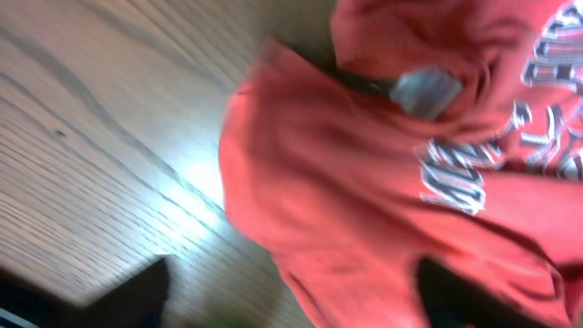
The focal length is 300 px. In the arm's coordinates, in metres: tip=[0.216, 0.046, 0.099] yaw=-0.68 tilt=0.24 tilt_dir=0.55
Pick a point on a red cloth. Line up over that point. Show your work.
Red cloth: at (367, 188)
Where the gripper would land: (279, 175)
Offset right in the image ≈ 0.062 m
Offset up in the image ≈ -0.010 m
Image right, in the arm's axes = (cos(yaw), sin(yaw)) = (cos(-0.68), sin(-0.68)) = (0.778, -0.629)
Image up, in the arm's axes = (-sin(yaw), cos(yaw)) = (0.629, 0.778)
Move = offset right × image right + offset up × image up = 0.062 × (0.778, -0.629) + (-0.010) × (0.629, 0.778) = (0.042, -0.047) m
New position = tip + move = (0.216, 0.046) + (0.042, -0.047) = (0.258, -0.001) m
Distance to move = √(0.042² + (-0.047)²) = 0.063 m
Lined up already (within 0.02 m)? 0.063 ≥ 0.02, so no
